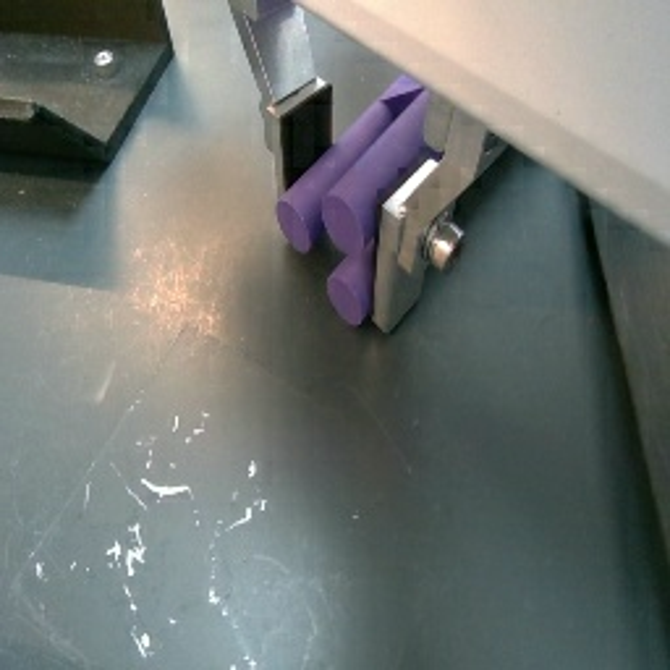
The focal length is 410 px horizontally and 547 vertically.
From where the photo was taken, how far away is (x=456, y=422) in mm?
123

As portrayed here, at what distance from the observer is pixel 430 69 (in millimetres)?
74

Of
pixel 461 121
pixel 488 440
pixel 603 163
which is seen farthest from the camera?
pixel 488 440

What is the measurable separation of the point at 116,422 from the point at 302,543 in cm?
6.6

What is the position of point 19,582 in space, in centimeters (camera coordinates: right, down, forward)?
(-8.1, 4.9, 10.7)

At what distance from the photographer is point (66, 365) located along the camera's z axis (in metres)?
0.138

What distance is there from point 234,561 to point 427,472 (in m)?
0.056

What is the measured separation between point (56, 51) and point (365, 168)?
0.201m

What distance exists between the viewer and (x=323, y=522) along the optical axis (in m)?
0.112

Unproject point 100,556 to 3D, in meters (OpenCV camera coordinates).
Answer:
(-0.061, 0.045, 0.109)

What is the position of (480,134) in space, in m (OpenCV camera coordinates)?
(0.034, -0.033, 0.089)

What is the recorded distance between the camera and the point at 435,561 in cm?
10.6

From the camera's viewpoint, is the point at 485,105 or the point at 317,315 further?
the point at 317,315

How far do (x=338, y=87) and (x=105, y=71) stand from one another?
0.119 metres

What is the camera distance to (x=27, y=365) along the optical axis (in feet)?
0.454

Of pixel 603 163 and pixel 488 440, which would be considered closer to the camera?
pixel 603 163

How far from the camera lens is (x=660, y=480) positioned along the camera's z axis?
0.103 metres

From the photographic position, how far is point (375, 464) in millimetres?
118

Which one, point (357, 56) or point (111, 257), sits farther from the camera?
point (357, 56)

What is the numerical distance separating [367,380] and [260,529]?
4.7cm

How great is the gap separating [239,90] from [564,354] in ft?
0.581

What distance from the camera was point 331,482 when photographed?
0.382ft

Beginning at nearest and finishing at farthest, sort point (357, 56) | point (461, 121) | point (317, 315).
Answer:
point (461, 121) < point (317, 315) < point (357, 56)
